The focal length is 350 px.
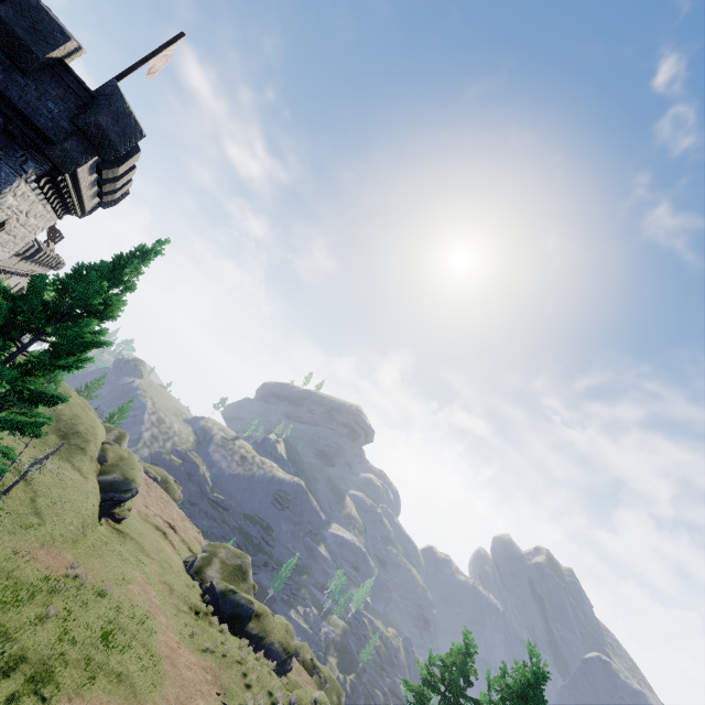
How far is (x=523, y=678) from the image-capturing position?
2103cm

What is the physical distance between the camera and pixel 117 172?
15.1 m

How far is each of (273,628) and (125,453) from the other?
1127 inches

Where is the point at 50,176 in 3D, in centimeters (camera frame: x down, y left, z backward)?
(-636, 1094, -1276)

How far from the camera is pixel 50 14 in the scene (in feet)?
35.5

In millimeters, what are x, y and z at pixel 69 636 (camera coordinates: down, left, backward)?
(14271, 14215, -17734)

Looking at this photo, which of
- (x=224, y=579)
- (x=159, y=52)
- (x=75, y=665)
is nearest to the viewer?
(x=159, y=52)

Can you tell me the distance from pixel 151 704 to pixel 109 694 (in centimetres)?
246

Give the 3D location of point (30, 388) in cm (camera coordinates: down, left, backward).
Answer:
(113, 1020, -1116)

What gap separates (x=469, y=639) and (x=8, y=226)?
34.6 meters

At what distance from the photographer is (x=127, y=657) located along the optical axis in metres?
20.1

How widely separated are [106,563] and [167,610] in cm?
642

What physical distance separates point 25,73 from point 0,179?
131 inches

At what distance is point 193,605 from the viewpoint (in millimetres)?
32969

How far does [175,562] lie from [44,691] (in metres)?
28.6

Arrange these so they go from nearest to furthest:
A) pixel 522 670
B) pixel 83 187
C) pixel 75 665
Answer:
pixel 83 187
pixel 75 665
pixel 522 670

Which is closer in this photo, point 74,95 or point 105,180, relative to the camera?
point 74,95

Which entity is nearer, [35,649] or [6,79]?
[6,79]

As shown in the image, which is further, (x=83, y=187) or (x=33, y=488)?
(x=33, y=488)

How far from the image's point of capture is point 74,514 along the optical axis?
28.8m

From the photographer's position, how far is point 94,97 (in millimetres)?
12078

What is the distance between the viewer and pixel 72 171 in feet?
40.8

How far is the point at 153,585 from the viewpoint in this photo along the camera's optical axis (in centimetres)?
3145
